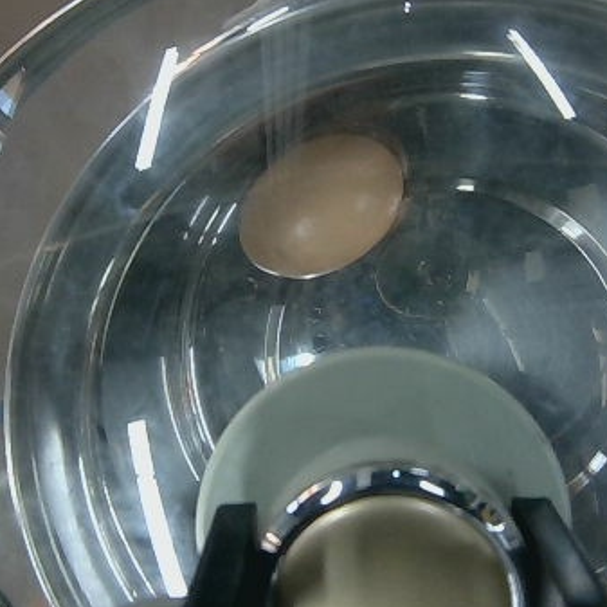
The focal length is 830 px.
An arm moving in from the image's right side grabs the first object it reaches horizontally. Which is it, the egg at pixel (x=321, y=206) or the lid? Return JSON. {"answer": "the lid"}
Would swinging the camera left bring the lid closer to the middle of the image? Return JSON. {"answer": "no"}
